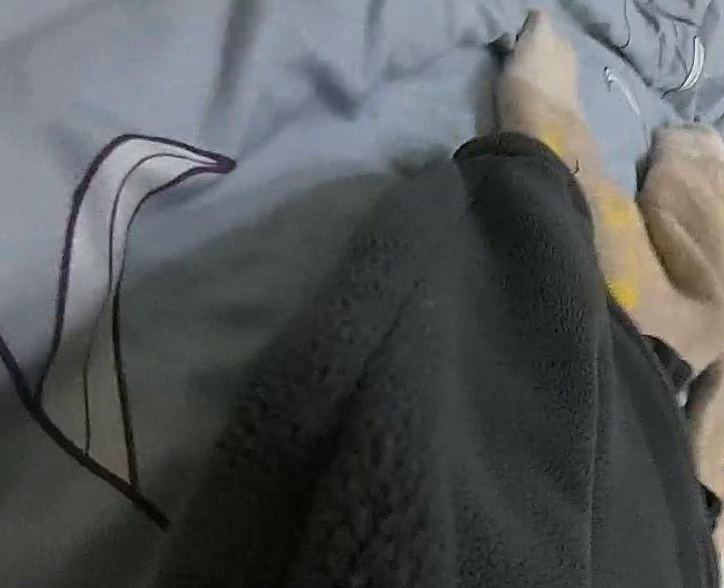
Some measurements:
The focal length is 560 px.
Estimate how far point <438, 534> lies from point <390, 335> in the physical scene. 3.1 centimeters
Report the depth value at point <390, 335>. 8.4 centimeters
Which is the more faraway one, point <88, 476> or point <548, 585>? point <88, 476>
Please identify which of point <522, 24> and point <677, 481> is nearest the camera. point <677, 481>
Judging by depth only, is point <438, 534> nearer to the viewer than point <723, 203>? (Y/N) Y
